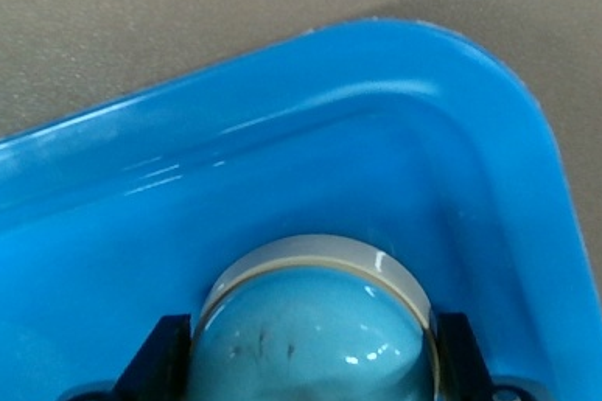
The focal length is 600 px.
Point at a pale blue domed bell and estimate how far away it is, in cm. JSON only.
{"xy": [315, 366], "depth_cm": 12.4}
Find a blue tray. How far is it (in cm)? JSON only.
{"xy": [17, 263], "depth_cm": 15.8}
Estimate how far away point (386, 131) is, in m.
0.145
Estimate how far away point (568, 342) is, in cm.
12.4
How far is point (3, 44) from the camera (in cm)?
14.7
